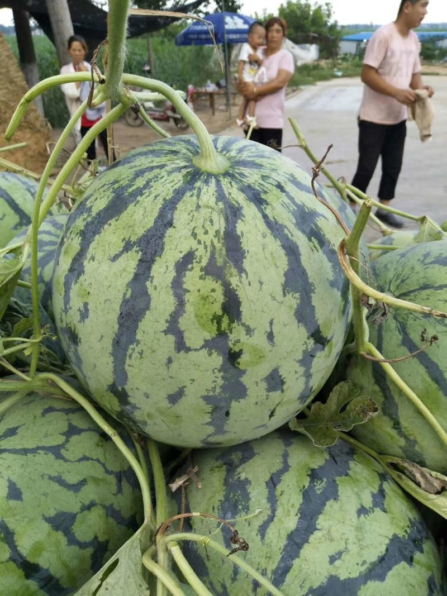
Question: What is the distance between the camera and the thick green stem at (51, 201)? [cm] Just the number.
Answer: 65.8

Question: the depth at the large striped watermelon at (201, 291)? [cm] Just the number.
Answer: 64.3

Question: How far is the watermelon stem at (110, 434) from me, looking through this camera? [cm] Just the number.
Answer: 67.0

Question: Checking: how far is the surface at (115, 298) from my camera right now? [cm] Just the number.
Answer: 64.8

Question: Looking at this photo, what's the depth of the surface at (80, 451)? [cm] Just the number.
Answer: 67.6

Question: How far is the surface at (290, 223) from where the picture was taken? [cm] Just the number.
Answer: 65.2

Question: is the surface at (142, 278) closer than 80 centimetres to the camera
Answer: Yes

